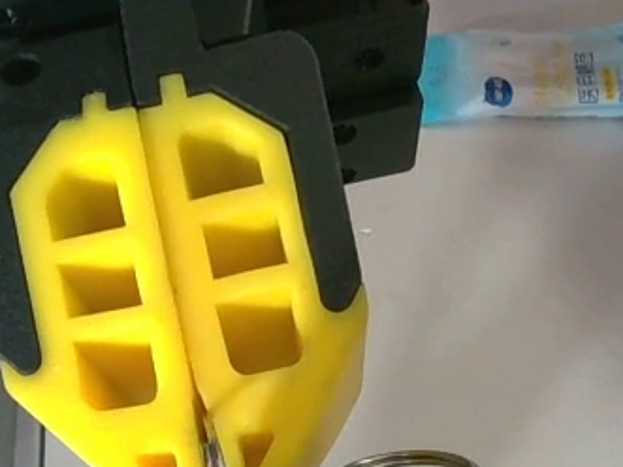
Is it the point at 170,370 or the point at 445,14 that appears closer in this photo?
the point at 170,370

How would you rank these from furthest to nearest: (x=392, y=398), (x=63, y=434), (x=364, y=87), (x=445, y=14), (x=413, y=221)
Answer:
1. (x=445, y=14)
2. (x=413, y=221)
3. (x=392, y=398)
4. (x=364, y=87)
5. (x=63, y=434)

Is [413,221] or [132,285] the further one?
[413,221]

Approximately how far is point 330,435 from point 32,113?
0.06m

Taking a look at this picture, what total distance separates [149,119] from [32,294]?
1.14 inches

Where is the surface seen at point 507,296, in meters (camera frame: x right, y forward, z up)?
(0.089, 0.352, -0.030)

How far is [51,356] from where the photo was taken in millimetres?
95

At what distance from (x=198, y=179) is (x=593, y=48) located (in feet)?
1.32

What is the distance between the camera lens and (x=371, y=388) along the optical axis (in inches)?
12.56

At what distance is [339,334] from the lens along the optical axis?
99 mm

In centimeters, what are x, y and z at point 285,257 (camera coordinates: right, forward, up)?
(-0.4, 10.1, -0.3)

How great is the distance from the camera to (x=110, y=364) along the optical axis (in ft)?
0.33

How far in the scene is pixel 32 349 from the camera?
0.312ft

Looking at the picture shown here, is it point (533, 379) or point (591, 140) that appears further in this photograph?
point (591, 140)

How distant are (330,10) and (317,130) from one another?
0.131ft

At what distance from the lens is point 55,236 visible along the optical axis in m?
0.10

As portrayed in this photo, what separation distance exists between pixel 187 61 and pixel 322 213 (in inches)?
1.14

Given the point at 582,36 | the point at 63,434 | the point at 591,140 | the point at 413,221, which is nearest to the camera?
the point at 63,434

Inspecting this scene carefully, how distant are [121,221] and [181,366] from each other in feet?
0.09

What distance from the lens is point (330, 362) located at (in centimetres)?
9.9

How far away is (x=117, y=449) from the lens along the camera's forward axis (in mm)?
94

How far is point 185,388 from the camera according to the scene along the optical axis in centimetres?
9.4

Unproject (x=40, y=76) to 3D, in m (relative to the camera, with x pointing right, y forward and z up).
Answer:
(-0.041, 0.110, 0.024)
